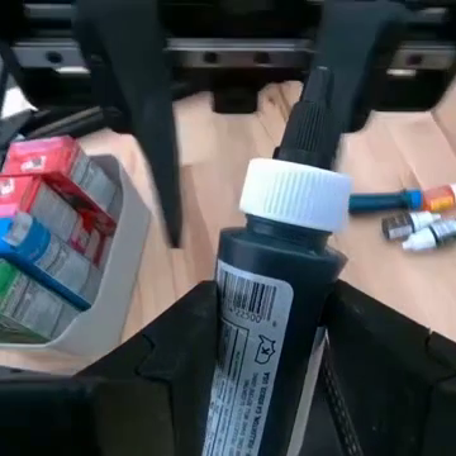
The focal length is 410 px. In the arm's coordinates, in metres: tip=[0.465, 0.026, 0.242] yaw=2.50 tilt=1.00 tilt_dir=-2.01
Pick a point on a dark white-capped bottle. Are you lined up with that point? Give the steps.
Dark white-capped bottle: pixel (274, 298)
Where the gripper would land if lowered straight down: (274, 303)
Error right in the picture ≈ 0.004 m
Error up in the picture ≈ -0.007 m
Picture right, in the arm's axes = (cos(yaw), sin(yaw)) = (cos(2.50), sin(2.50)) = (-0.801, 0.598)
Picture up, in the arm's axes = (-sin(yaw), cos(yaw)) = (-0.598, -0.801)
Move = error right * picture right + error up * picture up = 0.004 * (-0.801, 0.598) + (-0.007) * (-0.598, -0.801) = (0.001, 0.008) m
Target = tip + move = (0.465, 0.026) + (0.001, 0.008) = (0.466, 0.034) m
Length of the move = sqrt(0.001^2 + 0.008^2) = 0.008 m
Lined up (within 0.02 m)? 0.008 < 0.02, so yes
